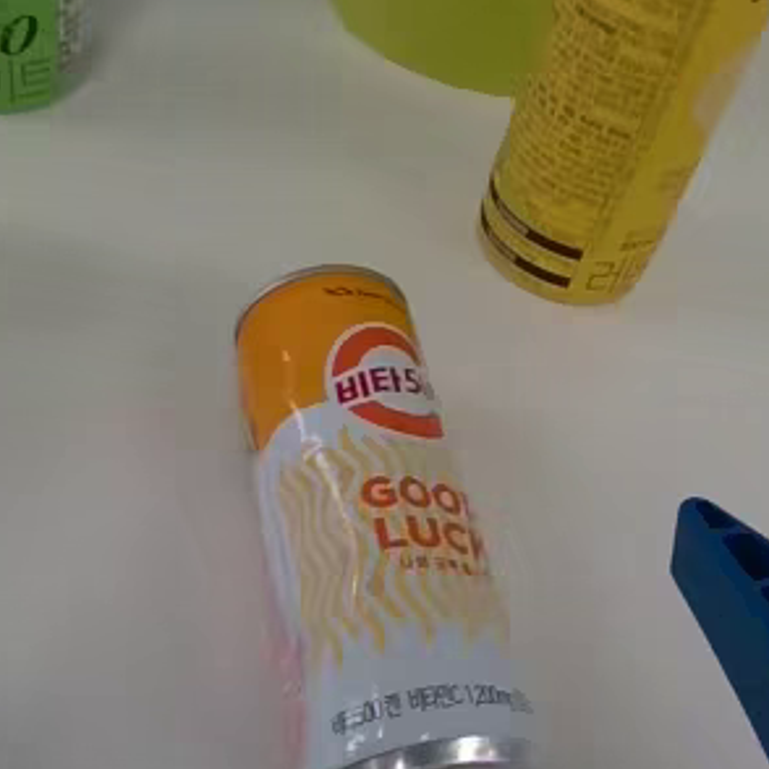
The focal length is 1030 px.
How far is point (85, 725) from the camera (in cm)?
23.7
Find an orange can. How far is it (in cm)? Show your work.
Pixel: (375, 558)
Endpoints: (271, 572), (481, 538)
Span in pixels = √((481 − 271)² + (572 − 538)²) = 213 px
True span ≈ 4.9 cm
Depth = focal length × true span ÷ span in pixels = 1030 × 4.9 ÷ 213 = 23.7 cm
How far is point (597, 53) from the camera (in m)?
0.303
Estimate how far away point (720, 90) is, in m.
0.306
